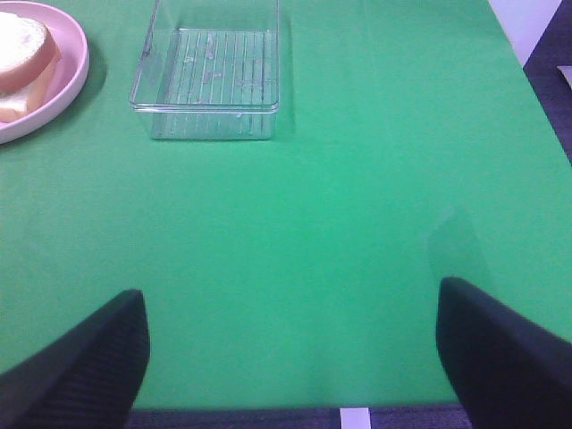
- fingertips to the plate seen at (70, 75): 45 cm
